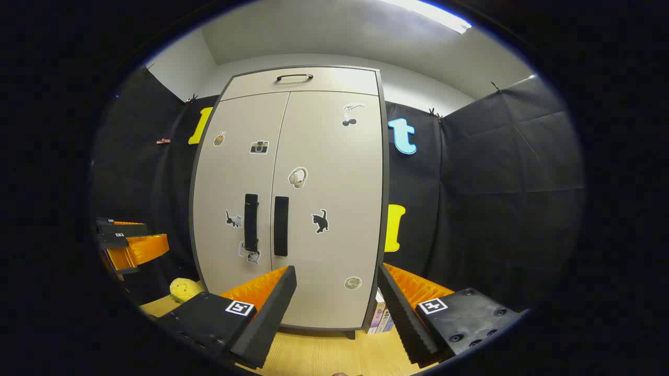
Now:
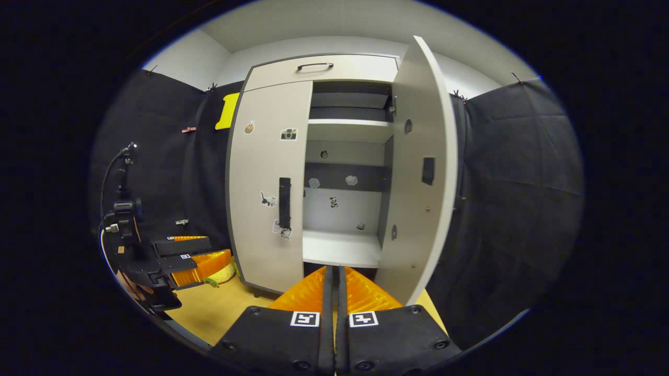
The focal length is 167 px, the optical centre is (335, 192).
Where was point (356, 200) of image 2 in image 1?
hidden
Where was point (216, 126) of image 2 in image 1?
[189, 140]
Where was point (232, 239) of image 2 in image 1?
[196, 261]
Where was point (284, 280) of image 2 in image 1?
hidden
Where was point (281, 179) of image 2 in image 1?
[247, 196]
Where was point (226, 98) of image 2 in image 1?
[203, 111]
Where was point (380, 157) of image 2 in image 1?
hidden
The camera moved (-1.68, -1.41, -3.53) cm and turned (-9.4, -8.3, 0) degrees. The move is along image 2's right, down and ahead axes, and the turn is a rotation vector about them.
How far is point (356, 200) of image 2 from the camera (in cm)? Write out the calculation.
In image 1: hidden, so can't triangulate
Depth ≈ 70.5 cm
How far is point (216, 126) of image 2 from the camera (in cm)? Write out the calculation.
In image 1: (189, 140)
Lens distortion: too large to triangulate
Depth ≈ 90.2 cm
